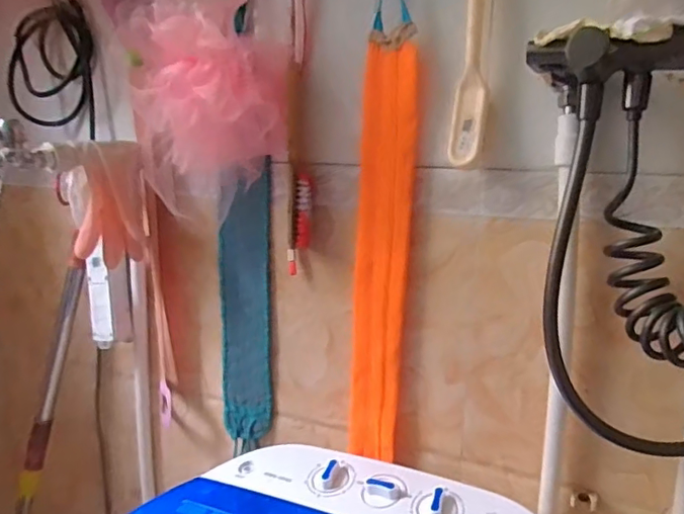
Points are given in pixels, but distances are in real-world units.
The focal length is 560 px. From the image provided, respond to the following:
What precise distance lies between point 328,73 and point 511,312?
0.356 m

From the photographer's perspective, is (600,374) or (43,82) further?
(43,82)

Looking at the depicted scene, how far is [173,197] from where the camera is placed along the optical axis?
0.737 m

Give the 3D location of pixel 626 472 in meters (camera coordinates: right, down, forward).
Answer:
(0.303, 0.229, 0.571)

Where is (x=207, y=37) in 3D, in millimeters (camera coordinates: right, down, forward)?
(-130, -212, 574)

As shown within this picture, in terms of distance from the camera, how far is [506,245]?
1.976ft

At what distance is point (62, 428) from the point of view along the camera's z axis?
0.969 meters

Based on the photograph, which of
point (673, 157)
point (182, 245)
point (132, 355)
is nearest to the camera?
point (673, 157)

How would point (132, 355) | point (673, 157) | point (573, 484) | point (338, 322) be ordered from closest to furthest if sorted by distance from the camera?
point (673, 157), point (573, 484), point (338, 322), point (132, 355)

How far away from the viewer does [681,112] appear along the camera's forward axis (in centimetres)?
51.6

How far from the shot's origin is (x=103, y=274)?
0.861 meters

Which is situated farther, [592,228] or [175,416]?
[175,416]

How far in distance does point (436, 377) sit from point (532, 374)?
11.3 cm

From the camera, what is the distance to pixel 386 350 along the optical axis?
2.212ft

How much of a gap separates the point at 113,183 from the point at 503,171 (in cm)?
50.2

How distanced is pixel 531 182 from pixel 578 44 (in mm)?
179

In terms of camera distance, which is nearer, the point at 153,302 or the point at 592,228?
the point at 592,228

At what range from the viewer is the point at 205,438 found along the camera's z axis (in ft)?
2.862

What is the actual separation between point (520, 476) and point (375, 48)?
0.512m

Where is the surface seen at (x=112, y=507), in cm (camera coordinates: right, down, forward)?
(-40.7, 44.7, 100.2)

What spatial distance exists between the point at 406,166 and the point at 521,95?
14.0cm

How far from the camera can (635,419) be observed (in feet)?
1.811

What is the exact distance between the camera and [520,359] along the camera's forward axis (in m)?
0.613
